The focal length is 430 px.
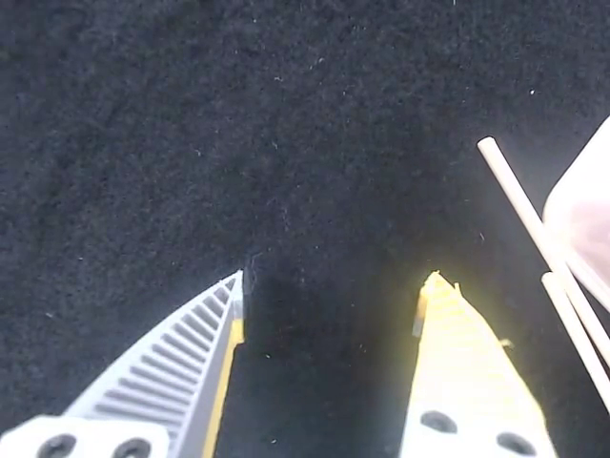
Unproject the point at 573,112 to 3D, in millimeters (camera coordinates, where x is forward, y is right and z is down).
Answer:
(176, 113, -45)

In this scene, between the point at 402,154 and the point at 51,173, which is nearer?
the point at 51,173

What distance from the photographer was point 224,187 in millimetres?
148

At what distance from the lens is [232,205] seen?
0.148 meters

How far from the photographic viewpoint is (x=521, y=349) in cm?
17.4

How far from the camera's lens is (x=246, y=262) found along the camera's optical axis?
0.149 metres

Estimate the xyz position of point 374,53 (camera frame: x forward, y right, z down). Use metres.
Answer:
(0.159, 0.029, -0.062)

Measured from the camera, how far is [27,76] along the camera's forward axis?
134 millimetres

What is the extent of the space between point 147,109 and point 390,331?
116 mm

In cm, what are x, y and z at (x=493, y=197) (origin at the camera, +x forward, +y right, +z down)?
(17.0, 7.8, -1.0)

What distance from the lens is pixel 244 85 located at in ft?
0.488

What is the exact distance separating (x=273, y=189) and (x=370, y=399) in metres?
0.085

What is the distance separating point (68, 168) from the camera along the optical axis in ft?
0.447

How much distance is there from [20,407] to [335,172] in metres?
0.128

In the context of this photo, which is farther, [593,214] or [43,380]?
[593,214]

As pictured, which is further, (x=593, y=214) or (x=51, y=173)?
(x=593, y=214)

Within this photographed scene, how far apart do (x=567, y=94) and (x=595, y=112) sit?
0.015 meters

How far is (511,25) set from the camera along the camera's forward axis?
0.171m

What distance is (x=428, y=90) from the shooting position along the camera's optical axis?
16.3 centimetres

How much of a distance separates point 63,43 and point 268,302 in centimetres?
10.6

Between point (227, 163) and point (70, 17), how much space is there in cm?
6.6
